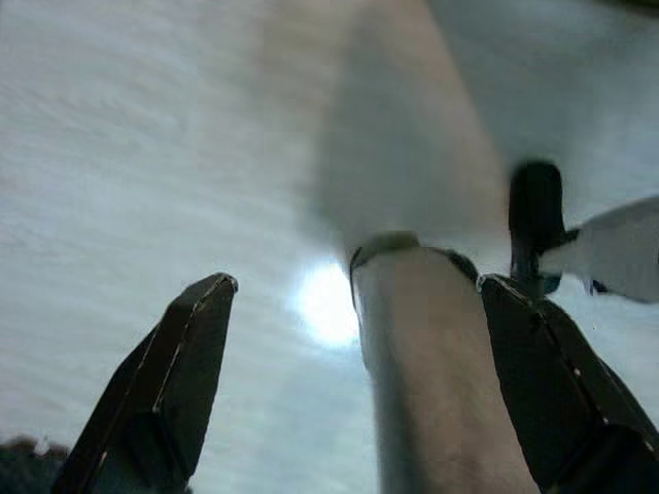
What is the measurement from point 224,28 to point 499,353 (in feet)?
1.777

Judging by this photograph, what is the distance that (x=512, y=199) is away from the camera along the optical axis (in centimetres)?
56.1

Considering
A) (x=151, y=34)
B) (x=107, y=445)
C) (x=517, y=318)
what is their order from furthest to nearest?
(x=151, y=34), (x=517, y=318), (x=107, y=445)

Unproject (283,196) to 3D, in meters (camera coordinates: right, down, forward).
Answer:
(-0.065, -0.065, 0.562)

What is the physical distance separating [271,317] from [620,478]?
1.761 ft

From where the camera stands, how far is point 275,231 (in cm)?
56.6

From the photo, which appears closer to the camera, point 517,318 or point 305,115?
point 517,318

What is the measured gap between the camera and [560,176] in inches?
21.86

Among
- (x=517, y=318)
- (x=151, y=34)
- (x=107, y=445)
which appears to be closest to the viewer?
(x=107, y=445)

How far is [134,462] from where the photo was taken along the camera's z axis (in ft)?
0.217

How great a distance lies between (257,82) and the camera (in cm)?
53.7

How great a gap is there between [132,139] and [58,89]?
4.29 inches

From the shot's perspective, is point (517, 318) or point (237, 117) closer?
point (517, 318)

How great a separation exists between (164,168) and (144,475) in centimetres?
53.4

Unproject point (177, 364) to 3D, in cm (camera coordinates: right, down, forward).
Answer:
(-2.7, 2.1, 7.4)

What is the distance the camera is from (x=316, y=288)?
582 millimetres

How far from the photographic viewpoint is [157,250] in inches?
22.42

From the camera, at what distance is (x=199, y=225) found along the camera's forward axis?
0.562m

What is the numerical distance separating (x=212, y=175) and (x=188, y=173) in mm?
31

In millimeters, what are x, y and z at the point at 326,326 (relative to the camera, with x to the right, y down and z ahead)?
(-8, 115, 592)

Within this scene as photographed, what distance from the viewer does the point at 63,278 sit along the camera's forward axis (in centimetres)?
58.7

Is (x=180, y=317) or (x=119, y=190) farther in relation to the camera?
(x=119, y=190)

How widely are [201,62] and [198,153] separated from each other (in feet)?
0.373
